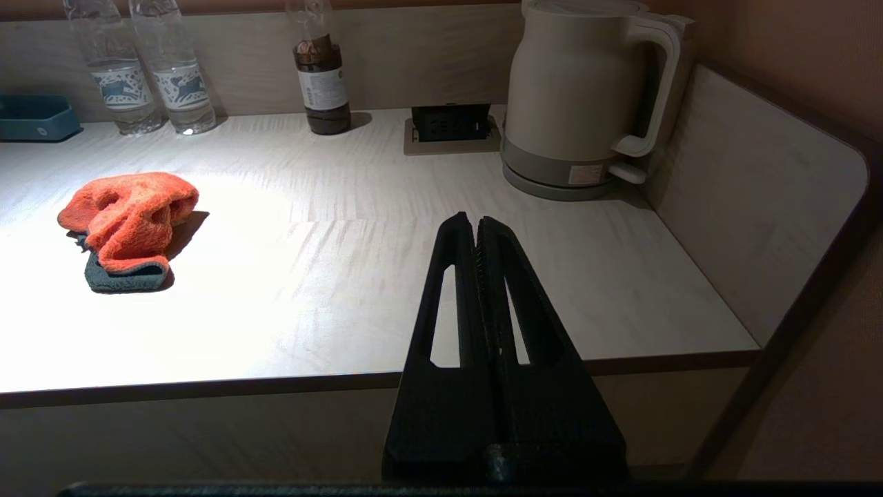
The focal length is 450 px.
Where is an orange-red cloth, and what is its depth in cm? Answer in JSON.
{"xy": [127, 208], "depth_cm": 41.2}
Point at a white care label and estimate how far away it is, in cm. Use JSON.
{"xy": [323, 90], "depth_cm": 61.8}
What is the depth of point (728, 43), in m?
0.376
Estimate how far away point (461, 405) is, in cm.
7.4
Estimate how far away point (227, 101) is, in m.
0.714
